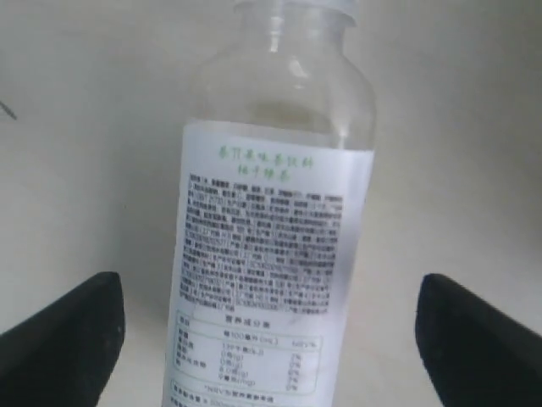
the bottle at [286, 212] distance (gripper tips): 0.027 meters
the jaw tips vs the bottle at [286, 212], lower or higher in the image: lower
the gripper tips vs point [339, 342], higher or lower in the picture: higher
